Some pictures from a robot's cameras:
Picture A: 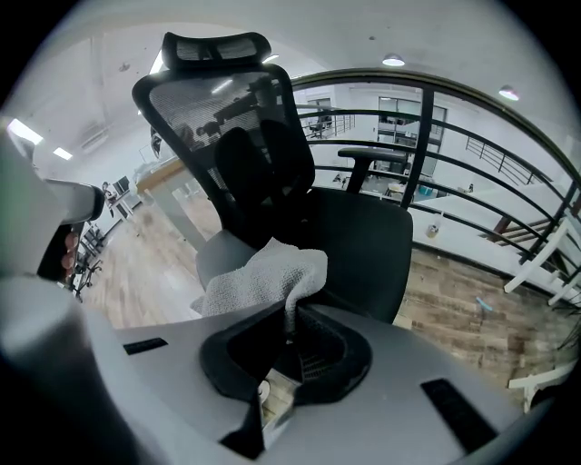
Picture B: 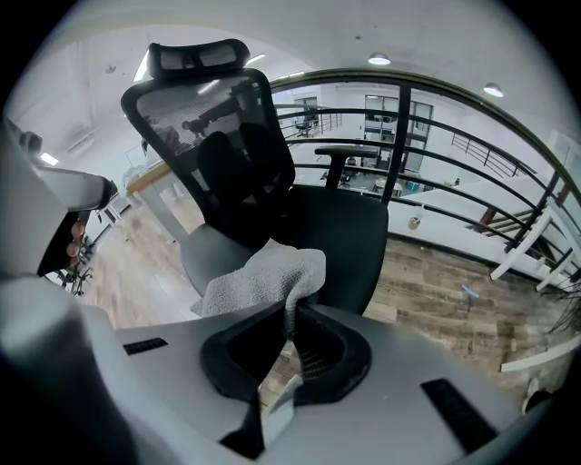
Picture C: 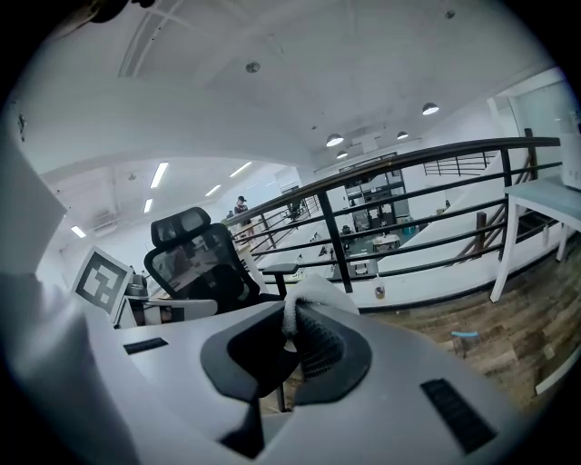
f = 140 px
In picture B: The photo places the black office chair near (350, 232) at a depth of 41.7 centimetres.
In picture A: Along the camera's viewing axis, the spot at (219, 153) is 29.6 centimetres out.
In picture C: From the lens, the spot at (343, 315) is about 7.6 centimetres away.
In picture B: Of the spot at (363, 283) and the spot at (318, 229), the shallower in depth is the spot at (363, 283).
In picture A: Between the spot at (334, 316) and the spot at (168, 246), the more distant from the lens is the spot at (168, 246).
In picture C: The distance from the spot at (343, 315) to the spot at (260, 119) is 355.3 centimetres.
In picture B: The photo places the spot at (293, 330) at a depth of 9.6 centimetres.
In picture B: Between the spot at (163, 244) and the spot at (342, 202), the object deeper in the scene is the spot at (163, 244).
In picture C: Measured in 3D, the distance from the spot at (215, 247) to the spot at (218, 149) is 204.9 centimetres.
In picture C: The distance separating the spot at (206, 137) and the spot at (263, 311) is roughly 258.0 centimetres.
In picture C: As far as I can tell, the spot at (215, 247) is 77.9 centimetres from the camera.
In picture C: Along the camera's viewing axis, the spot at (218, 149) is 192.8 centimetres out.
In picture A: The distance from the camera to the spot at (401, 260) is 32.0 centimetres.
